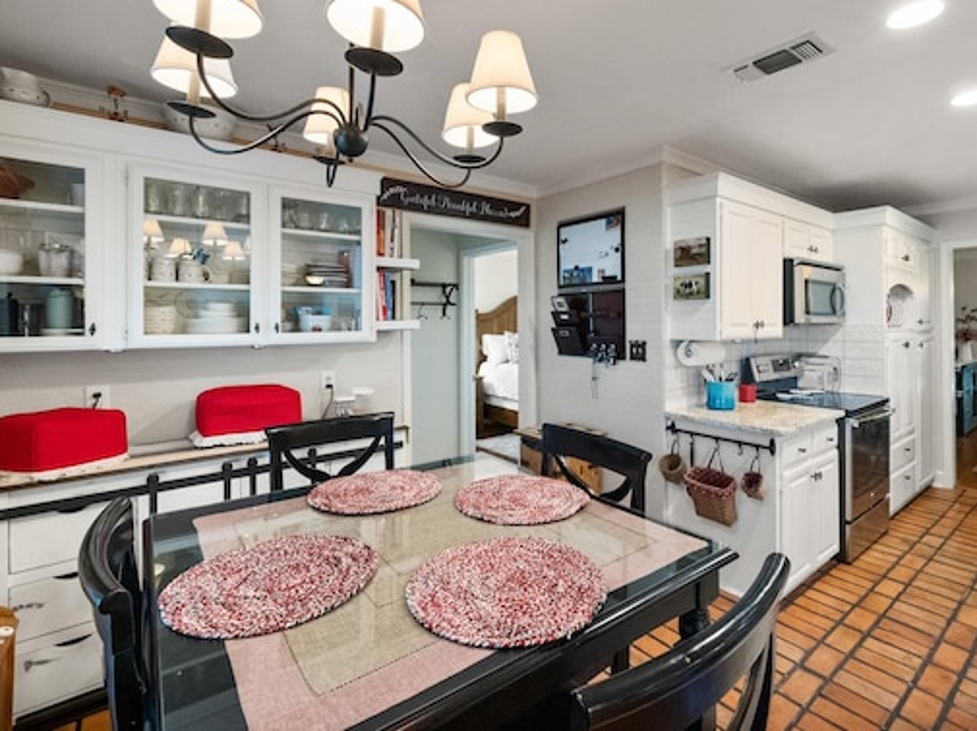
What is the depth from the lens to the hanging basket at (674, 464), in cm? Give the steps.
Edge pixels: (670, 445), (683, 481)
Real size parallel to the image plane ≈ 22.2 cm
Apparent size = √((683 − 670)² + (481 − 445)²) = 38 px
Focal length ≈ 510 px
Depth = focal length × real size / apparent size = 510 × 22.2 / 38 = 297.9 cm
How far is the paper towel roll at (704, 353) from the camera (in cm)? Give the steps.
Edge pixels: (675, 353), (726, 353)
Real size parallel to the image plane ≈ 32.6 cm
Apparent size = 726 − 675 = 51 px
Depth = focal length × real size / apparent size = 510 × 32.6 / 51 = 326.0 cm
